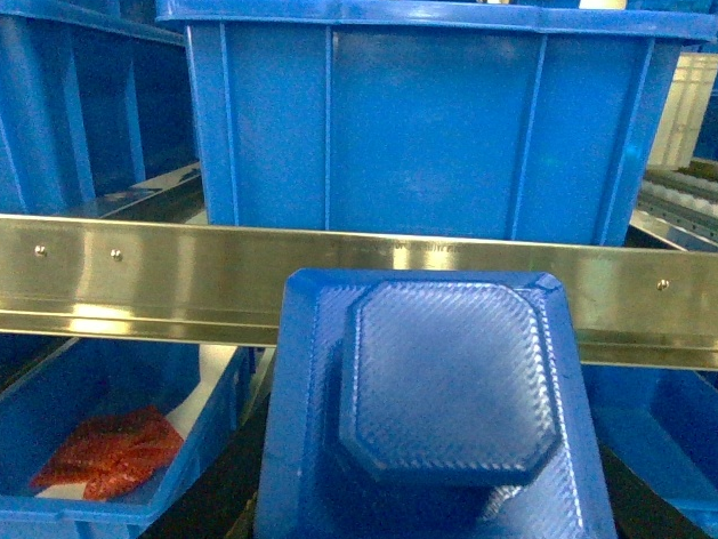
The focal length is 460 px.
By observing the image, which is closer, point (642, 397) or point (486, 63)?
point (486, 63)

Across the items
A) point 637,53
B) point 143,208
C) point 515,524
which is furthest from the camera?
point 143,208

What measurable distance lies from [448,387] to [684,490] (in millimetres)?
1029

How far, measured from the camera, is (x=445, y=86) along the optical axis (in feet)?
0.97

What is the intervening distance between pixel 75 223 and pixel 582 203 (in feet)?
1.17

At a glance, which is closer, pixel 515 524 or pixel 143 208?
pixel 515 524

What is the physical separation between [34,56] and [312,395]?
15.20 inches

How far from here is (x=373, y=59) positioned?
11.47 inches

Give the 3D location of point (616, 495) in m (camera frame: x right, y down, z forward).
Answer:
(0.037, 0.032, 0.064)

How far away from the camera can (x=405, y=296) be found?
0.07 m

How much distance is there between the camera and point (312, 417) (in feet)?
0.20

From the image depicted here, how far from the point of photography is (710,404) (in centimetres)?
84.0

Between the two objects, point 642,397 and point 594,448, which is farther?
point 642,397

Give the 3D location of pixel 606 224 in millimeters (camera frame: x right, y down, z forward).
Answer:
(178, -32, 327)

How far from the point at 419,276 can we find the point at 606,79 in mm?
295

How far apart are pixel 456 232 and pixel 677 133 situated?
0.87 metres

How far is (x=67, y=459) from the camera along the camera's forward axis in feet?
2.63

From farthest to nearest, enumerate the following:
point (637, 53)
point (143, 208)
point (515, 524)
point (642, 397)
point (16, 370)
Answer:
1. point (642, 397)
2. point (16, 370)
3. point (143, 208)
4. point (637, 53)
5. point (515, 524)

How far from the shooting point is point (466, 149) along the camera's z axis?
0.31 m

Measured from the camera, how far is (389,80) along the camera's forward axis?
0.30m

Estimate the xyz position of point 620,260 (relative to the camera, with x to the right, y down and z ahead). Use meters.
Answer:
(0.183, -0.006, 0.318)

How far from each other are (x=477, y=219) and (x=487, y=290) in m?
0.28

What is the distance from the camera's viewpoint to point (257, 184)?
0.33 meters
